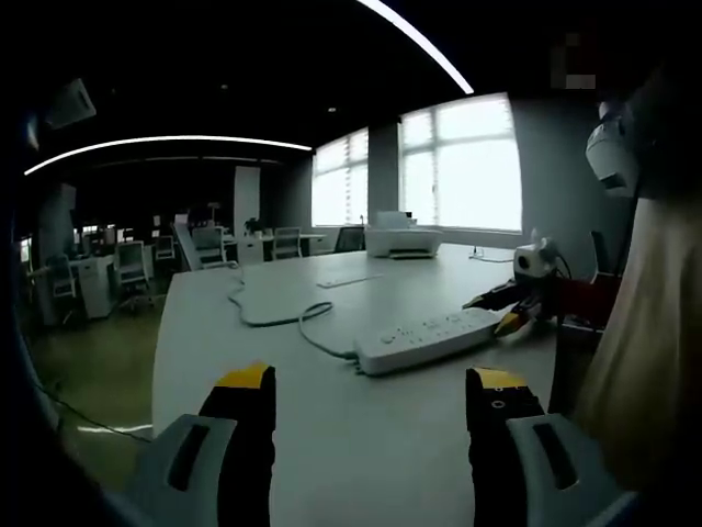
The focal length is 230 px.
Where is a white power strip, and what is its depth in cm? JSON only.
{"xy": [388, 350], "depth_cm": 25.5}
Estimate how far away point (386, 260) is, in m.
1.214
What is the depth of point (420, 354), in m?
0.259
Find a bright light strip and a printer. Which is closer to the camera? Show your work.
Bright light strip: at (223, 137), depth ~ 293.5 cm
Printer: at (396, 236), depth ~ 126.4 cm
Compare the depths: 126.4 < 293.5
Closer to the camera: printer
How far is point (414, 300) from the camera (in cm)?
54.4
